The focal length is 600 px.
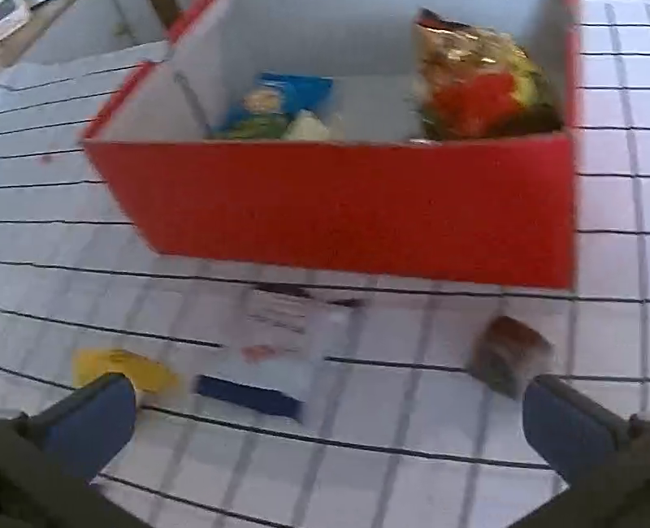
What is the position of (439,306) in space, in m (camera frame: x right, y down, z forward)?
(0.062, 0.023, 0.325)

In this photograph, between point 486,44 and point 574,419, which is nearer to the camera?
point 574,419

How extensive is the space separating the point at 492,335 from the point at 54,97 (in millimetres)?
606

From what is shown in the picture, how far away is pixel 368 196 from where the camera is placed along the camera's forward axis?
0.948ft

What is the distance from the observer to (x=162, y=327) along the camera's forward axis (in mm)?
373

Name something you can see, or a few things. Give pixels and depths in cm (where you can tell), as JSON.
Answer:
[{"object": "brown sweet", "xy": [512, 357], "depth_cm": 26.4}, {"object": "box", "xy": [345, 206], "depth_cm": 30.2}, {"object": "white packet", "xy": [276, 352], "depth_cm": 31.3}, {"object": "yellow wrapper", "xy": [126, 369]}]

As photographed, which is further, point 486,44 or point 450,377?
point 486,44

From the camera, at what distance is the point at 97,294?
1.348ft

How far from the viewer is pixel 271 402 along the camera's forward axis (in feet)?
1.00

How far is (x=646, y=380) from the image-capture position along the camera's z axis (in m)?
0.26

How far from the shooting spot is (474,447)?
26.8 centimetres

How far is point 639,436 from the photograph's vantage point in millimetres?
80

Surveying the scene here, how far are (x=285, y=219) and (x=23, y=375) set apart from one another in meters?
0.22

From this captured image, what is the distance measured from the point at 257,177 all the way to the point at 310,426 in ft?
0.42

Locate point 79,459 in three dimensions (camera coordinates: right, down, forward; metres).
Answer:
(-0.044, 0.036, 0.099)

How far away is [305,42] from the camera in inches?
18.73

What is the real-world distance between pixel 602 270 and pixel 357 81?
26.3 cm
